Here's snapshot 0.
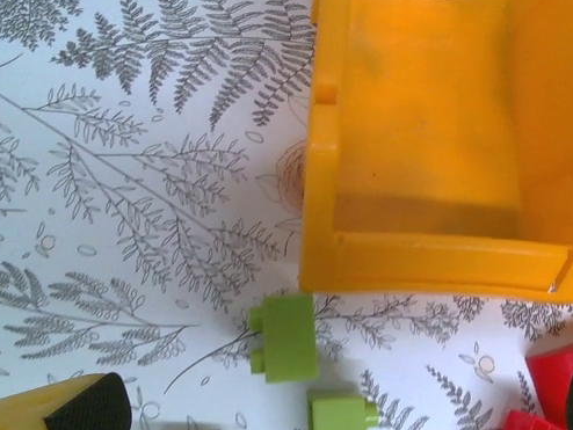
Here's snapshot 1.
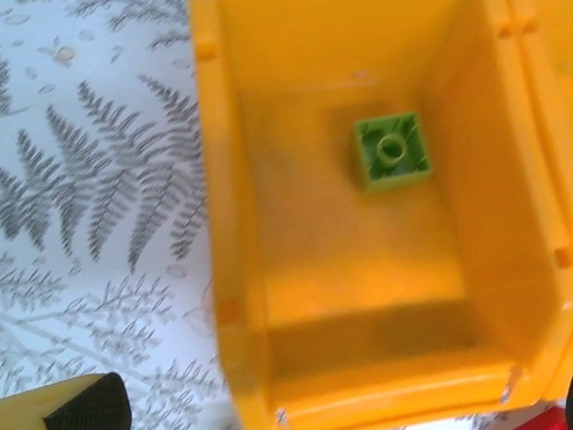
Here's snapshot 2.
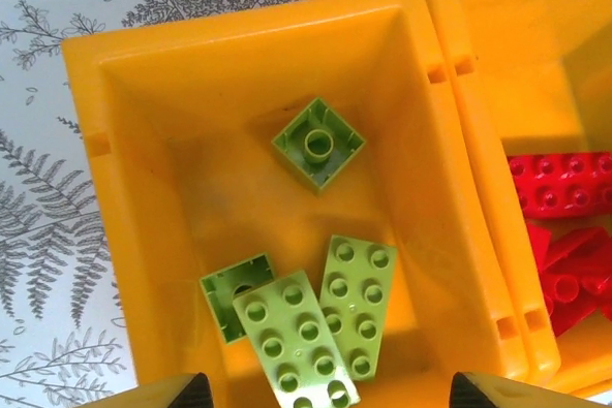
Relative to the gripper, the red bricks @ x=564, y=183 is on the right.
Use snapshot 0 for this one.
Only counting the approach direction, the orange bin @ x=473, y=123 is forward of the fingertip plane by 16.3 cm.
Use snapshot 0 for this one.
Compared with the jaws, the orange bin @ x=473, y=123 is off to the right.
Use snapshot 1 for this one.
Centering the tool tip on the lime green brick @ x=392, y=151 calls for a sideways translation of 2.4 cm to the right.
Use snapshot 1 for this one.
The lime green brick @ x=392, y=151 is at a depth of 22.1 cm.
